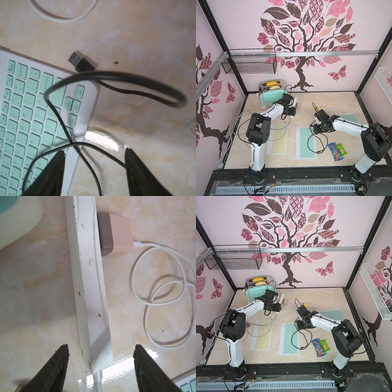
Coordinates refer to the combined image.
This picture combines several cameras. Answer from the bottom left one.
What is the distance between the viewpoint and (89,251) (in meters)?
0.110

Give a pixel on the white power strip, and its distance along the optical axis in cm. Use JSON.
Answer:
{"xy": [89, 280], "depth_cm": 10.9}

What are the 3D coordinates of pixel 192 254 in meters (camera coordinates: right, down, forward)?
(0.155, -0.060, 0.174)

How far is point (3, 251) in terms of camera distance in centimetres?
13.3

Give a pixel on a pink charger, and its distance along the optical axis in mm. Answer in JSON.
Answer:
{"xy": [118, 234], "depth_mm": 124}

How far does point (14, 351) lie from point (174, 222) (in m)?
0.283

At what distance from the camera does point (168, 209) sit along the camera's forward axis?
0.547 ft

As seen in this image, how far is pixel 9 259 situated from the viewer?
0.135 metres

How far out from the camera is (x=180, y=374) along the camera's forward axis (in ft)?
0.562

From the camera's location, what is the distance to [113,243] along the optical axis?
12.1cm

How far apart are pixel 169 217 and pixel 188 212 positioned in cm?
3.9

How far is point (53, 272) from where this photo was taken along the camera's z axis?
0.142 meters

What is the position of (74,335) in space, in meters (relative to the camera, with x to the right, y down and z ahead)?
(-0.031, 0.051, 0.147)

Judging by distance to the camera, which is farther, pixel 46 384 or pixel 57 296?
pixel 57 296

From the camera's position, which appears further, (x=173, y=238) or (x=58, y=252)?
(x=173, y=238)

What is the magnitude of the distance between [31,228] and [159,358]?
0.238 m

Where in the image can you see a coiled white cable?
(162, 291)

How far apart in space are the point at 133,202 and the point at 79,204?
0.098 metres

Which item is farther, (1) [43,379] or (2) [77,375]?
(2) [77,375]

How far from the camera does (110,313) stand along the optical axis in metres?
0.154
